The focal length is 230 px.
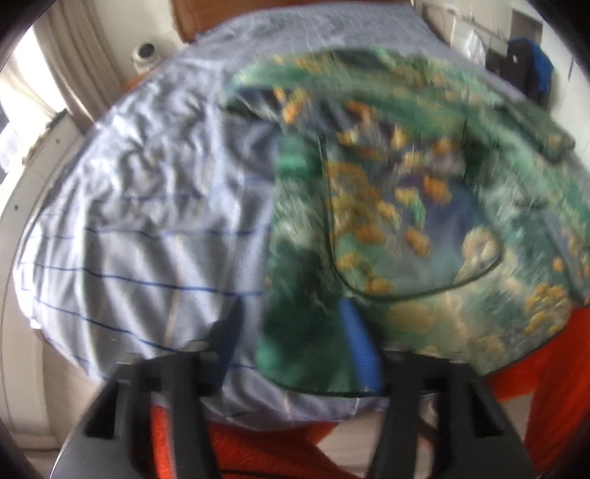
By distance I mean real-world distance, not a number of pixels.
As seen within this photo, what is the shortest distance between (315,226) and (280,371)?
0.093 metres

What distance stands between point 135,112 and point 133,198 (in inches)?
12.83

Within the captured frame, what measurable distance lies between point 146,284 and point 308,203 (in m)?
0.155

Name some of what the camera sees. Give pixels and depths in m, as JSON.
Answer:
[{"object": "shiny green jacket", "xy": [405, 206], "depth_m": 0.155}, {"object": "pale blue striped duvet", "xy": [140, 220], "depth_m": 0.206}]

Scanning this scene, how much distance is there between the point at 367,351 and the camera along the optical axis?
76 mm

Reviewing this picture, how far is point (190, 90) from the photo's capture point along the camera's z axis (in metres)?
0.373

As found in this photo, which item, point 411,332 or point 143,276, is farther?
point 143,276

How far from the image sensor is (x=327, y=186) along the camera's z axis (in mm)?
165

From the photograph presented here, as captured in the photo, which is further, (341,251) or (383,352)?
(341,251)

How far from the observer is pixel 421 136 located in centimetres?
19.2

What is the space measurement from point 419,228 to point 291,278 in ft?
0.322

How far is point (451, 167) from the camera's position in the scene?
0.169 metres

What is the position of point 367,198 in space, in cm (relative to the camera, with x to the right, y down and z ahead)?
(5.5, -3.4, 15.9)

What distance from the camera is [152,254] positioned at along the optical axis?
0.603 feet

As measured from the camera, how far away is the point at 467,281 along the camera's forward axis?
0.122 m

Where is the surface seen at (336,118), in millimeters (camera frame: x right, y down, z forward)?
(45, -129, 206)

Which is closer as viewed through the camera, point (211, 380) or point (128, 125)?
point (211, 380)

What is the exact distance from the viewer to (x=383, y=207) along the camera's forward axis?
155mm
